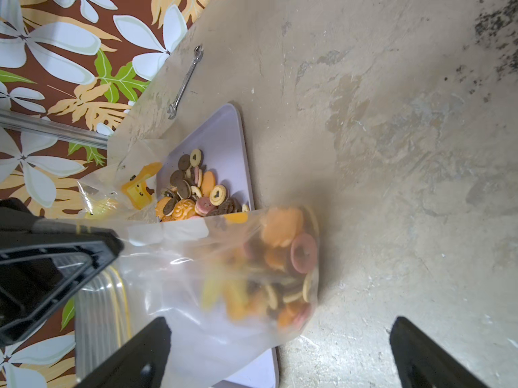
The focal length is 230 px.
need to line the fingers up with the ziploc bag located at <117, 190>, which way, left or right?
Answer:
Left.
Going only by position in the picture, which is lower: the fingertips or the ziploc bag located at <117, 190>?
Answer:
The fingertips.
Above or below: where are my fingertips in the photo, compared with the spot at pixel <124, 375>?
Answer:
Above.
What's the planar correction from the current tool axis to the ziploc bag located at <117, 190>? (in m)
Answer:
Left by 0.262 metres; down by 0.060 metres.
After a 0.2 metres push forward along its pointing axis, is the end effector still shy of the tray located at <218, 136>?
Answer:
Yes.
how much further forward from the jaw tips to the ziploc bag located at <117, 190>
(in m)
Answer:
0.269 metres.
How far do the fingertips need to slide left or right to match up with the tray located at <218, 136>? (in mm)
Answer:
Left by 102 millimetres.
